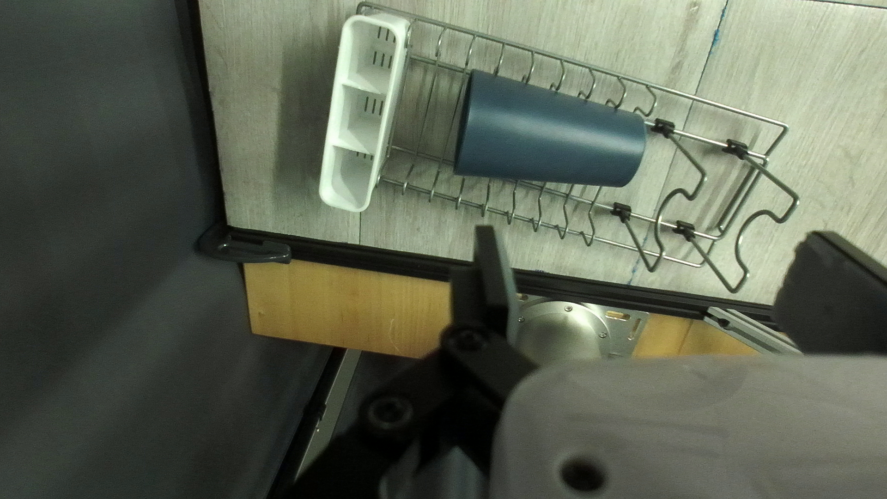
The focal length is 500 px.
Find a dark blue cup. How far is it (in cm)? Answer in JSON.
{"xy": [551, 131], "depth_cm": 39.8}
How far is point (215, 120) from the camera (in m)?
0.518
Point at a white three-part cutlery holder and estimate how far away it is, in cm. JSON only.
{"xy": [368, 111], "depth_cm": 39.8}
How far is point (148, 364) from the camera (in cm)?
46.4
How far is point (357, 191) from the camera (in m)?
0.434
